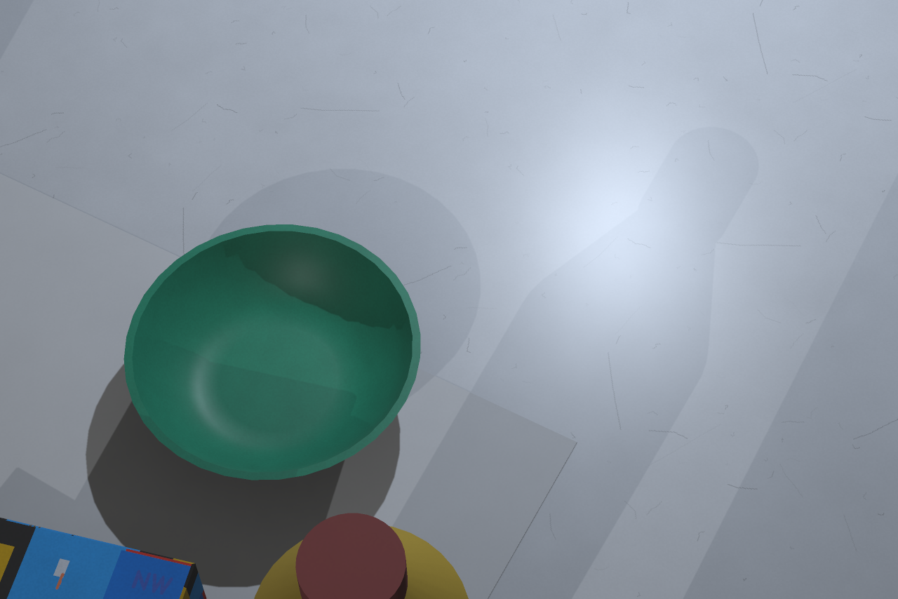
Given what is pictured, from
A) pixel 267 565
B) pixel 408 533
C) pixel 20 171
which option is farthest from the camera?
pixel 20 171

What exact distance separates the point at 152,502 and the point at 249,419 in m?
0.046

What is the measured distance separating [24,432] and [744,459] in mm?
265

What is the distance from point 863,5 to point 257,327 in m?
0.295

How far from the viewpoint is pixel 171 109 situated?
777 mm

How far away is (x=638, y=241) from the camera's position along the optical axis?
2.420ft

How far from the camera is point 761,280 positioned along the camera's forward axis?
72.7cm

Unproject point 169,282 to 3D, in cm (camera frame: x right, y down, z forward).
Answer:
(-10.4, -0.6, 70.1)

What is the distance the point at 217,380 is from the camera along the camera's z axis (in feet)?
2.306

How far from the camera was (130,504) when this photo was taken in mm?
681

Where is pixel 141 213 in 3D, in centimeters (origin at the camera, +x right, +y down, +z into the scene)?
(-12.2, -3.4, 74.9)

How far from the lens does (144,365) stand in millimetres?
688

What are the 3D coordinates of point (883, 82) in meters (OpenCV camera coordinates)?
(0.179, -0.090, 0.777)

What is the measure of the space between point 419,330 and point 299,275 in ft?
0.193

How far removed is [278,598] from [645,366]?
218mm

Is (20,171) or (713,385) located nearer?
(713,385)

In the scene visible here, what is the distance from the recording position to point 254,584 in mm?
664

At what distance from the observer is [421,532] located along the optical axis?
0.673 meters

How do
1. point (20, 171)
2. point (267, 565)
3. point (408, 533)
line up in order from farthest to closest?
point (20, 171) > point (267, 565) > point (408, 533)

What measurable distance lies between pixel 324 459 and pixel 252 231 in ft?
0.321

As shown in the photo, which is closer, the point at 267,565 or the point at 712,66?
the point at 267,565

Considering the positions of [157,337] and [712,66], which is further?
[712,66]

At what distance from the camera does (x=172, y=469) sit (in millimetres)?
688
